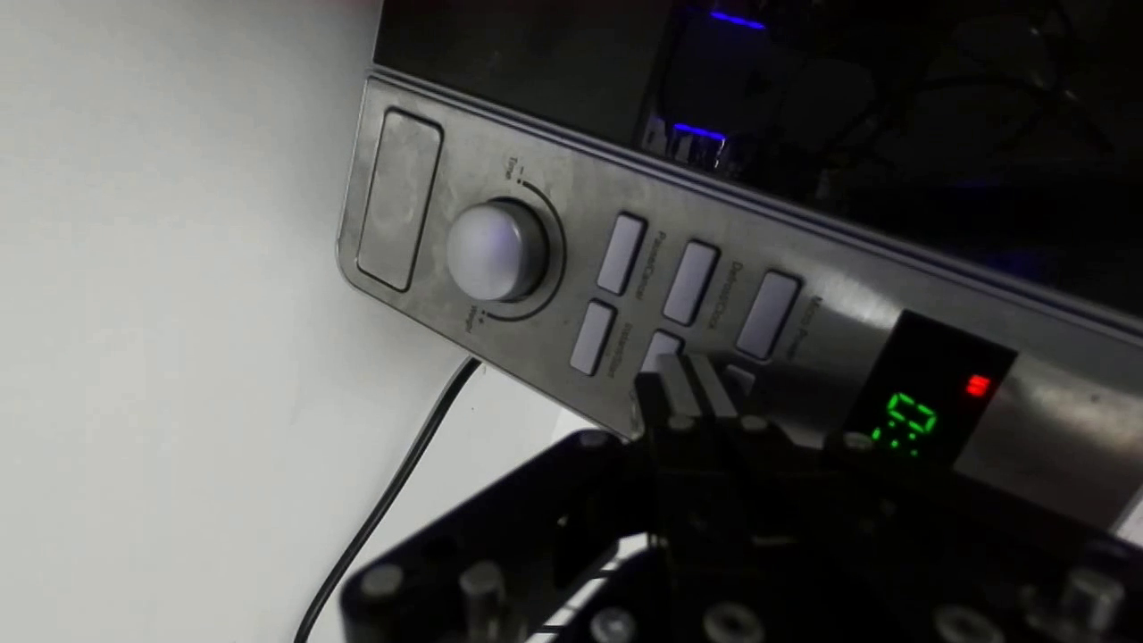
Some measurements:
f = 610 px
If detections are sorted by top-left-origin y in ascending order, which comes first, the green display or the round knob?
The round knob
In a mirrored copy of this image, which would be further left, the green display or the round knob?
The green display
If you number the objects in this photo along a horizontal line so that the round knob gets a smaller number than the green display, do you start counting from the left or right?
Left
